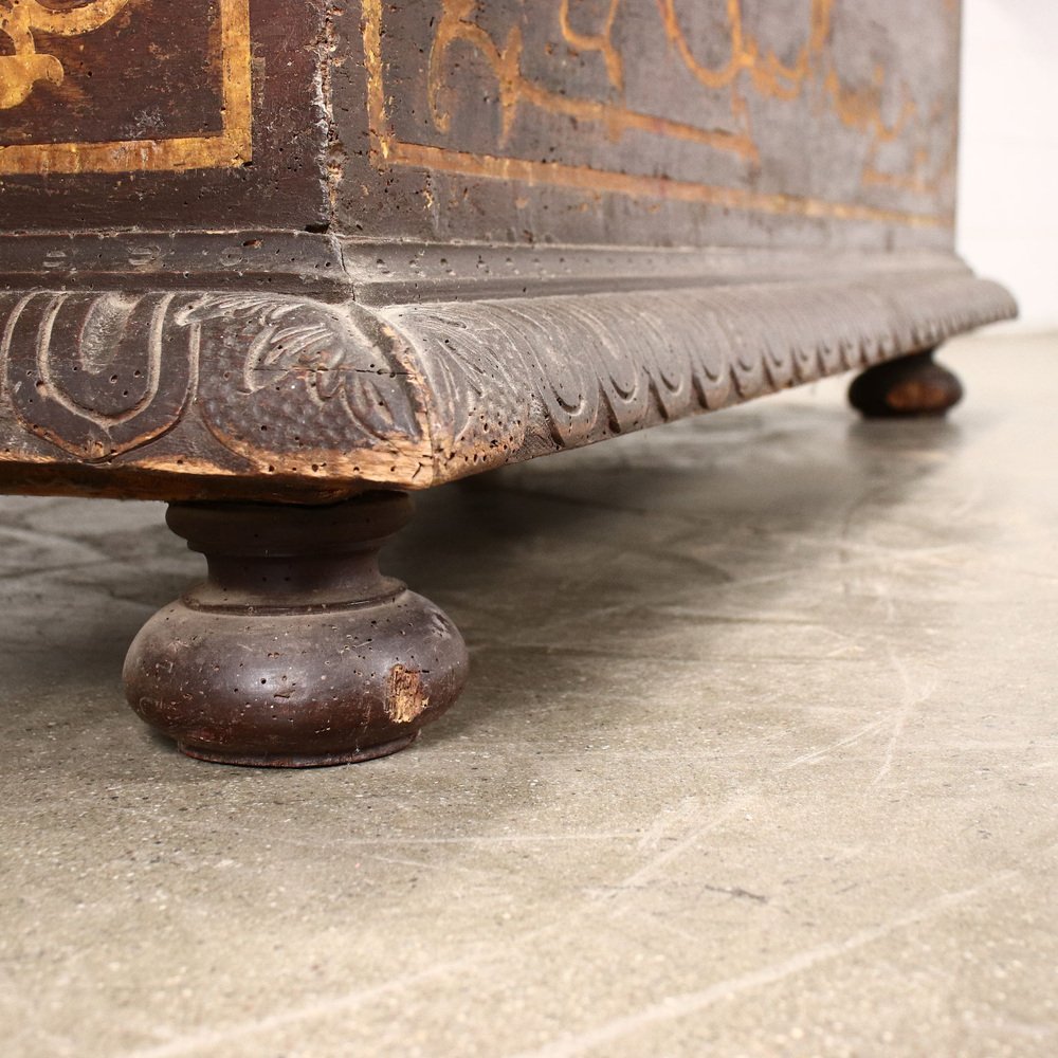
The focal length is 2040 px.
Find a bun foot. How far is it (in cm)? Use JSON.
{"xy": [293, 639], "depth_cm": 70.4}
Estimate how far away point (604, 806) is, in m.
0.68
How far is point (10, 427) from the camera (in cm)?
68.9
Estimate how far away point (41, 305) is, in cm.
69.9
